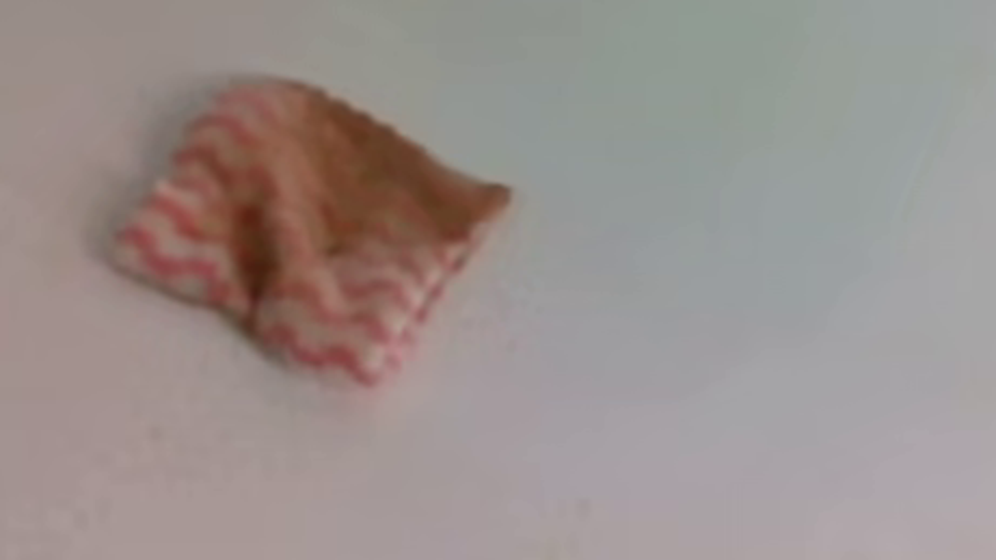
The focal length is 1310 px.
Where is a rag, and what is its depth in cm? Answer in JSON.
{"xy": [307, 223], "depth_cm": 44.3}
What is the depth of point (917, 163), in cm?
56.5
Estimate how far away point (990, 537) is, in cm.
45.7
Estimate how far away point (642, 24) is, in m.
0.58
